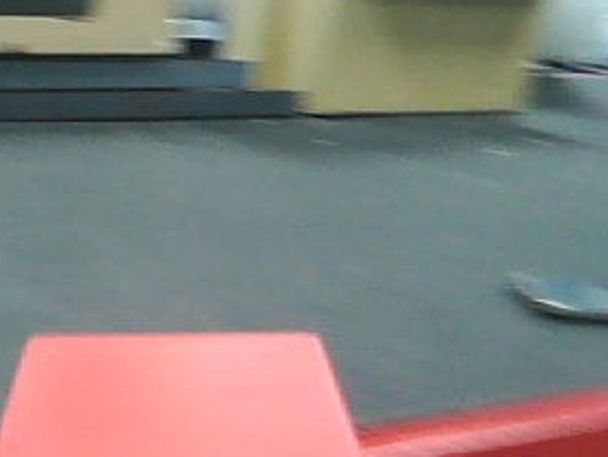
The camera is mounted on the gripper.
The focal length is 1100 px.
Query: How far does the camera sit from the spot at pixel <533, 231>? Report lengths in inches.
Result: 46.3 in.
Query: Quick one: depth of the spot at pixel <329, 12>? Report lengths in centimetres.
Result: 166.5 cm.
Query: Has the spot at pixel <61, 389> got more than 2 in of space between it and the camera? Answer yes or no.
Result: Yes.
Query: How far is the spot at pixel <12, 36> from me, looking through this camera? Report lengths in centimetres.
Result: 143.6 cm.
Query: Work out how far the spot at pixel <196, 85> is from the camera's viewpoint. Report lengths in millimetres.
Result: 1635 mm.
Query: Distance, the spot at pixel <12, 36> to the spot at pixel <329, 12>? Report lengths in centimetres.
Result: 48.7 cm.
